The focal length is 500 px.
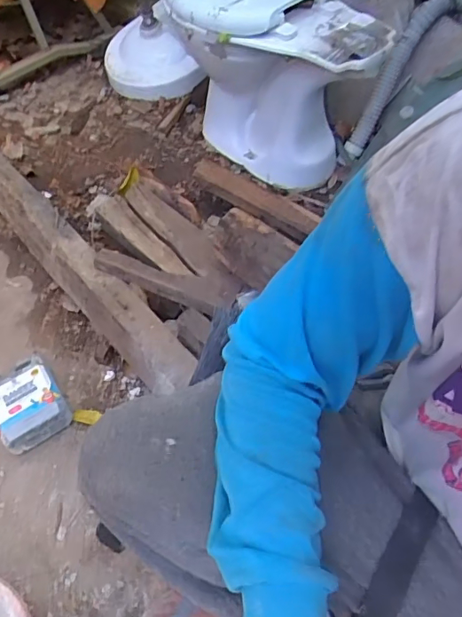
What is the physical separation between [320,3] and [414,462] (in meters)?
0.946

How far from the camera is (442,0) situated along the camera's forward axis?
108.9 centimetres

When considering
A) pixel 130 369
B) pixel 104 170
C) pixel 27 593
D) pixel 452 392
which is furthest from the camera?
pixel 104 170

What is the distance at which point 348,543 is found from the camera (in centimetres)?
43.0

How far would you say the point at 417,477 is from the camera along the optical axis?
0.477 metres

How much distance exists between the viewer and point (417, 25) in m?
1.111

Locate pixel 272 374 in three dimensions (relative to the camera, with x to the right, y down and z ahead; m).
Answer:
(0.034, 0.055, 0.417)

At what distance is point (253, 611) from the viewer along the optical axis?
359mm

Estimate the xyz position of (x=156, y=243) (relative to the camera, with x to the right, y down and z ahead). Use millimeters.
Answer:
(-170, -147, 1128)

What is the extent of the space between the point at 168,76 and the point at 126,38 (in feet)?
0.607

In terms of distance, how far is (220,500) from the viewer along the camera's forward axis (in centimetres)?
41.2

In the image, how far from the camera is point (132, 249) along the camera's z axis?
1193mm

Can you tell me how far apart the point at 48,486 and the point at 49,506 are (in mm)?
34

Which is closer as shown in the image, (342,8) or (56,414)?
(56,414)

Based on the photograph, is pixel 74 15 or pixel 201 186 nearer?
pixel 201 186

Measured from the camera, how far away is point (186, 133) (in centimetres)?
146.2

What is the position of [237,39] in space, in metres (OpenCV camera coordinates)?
(0.012, -0.564, 1.042)

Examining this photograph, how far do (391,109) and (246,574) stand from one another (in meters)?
1.127

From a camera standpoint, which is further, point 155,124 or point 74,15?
point 74,15

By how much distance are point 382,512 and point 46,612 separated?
23.61 inches

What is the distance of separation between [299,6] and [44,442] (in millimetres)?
994

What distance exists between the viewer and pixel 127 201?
1199 mm

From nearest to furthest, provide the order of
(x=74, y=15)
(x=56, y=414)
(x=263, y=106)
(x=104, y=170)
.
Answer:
(x=56, y=414) → (x=263, y=106) → (x=104, y=170) → (x=74, y=15)
